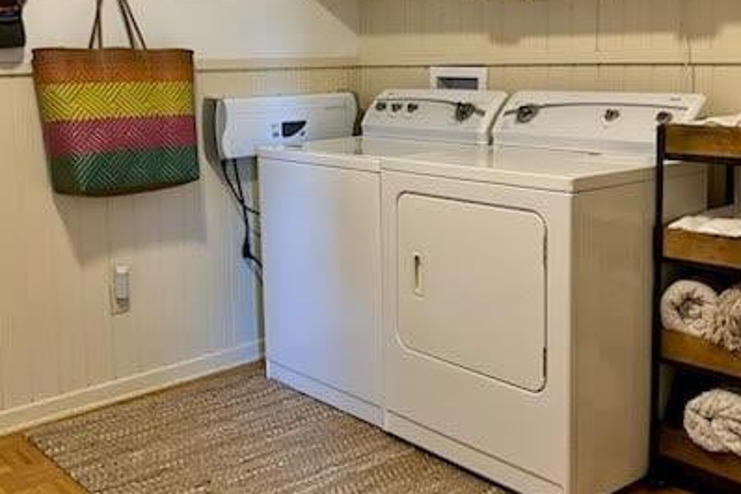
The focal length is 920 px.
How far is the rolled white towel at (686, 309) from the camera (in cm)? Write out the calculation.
Edges: (691, 279), (691, 336)
True size ≈ 15.0 cm
Size in the image = 336 - 279 = 57 px
Distance from the camera = focal length * true size / size in the image = 920 * 15.0 / 57 = 242.1 cm
